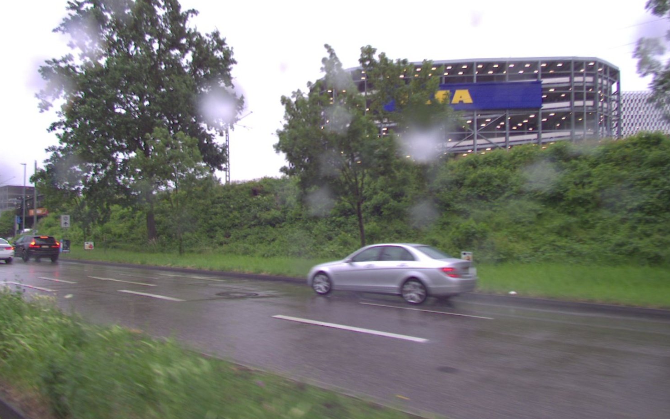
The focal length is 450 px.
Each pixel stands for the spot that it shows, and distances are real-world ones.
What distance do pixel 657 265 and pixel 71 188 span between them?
34.9 meters

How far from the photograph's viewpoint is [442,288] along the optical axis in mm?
10198

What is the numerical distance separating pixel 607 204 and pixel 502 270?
13688mm

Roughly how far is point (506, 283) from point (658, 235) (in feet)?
36.4

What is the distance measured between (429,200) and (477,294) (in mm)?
17821

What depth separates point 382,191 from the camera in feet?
99.4

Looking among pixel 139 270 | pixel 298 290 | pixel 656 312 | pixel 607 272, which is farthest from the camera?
pixel 139 270

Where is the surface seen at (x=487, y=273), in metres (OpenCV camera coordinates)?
(3.22, 1.32, 9.82)

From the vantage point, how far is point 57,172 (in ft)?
114

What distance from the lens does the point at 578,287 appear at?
40.8 feet

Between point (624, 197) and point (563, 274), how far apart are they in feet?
28.8

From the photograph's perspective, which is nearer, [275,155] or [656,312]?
[656,312]

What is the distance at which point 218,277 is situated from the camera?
61.8ft

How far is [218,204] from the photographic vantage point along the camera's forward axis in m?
40.8

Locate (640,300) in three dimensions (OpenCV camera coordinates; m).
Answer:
(6.79, 1.98, 10.56)

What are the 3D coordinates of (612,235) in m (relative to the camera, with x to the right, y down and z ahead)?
(11.02, 1.02, 18.85)

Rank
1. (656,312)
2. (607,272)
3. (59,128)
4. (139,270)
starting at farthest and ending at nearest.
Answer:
(59,128)
(139,270)
(607,272)
(656,312)

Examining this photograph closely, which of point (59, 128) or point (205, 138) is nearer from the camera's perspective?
point (59, 128)

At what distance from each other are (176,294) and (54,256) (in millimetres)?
19618

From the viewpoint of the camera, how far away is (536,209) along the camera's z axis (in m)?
21.5

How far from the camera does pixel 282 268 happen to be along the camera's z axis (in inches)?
824

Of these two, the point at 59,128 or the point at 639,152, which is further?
the point at 59,128

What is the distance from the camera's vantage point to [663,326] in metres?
10.2
